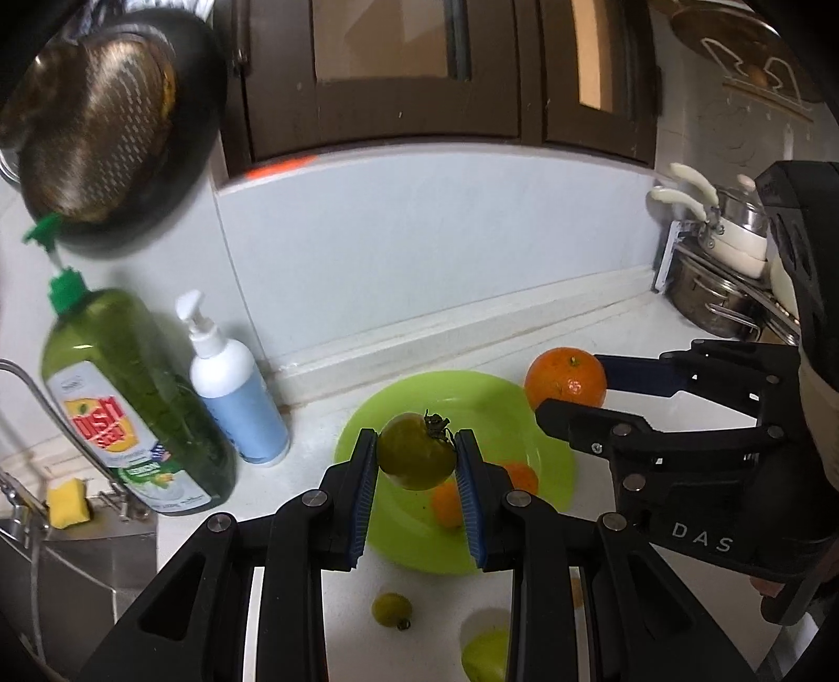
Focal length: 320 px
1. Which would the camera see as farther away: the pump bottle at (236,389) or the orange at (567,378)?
pump bottle
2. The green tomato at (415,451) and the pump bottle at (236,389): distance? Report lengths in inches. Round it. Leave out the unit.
7
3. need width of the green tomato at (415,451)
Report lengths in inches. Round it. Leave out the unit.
1
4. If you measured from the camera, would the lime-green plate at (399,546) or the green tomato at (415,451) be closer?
green tomato
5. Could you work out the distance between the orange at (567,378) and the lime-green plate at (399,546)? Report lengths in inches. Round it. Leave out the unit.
7
